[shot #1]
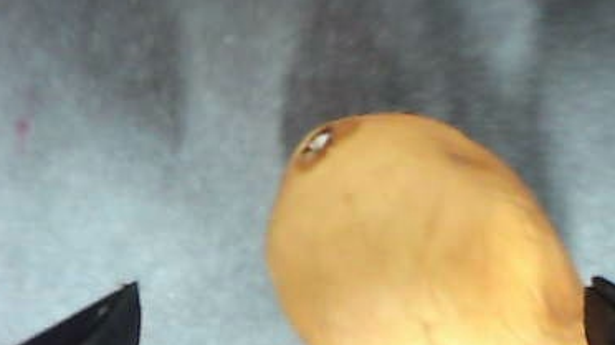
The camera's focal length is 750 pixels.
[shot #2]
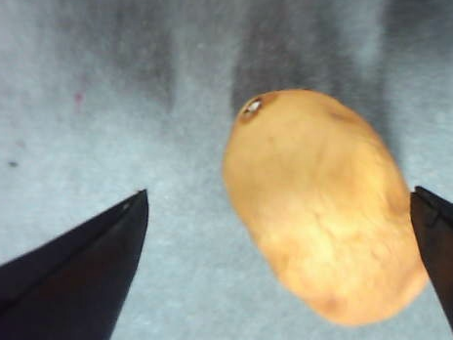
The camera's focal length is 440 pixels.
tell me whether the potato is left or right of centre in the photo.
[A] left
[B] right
[B]

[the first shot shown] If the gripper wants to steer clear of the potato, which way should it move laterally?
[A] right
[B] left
[B]

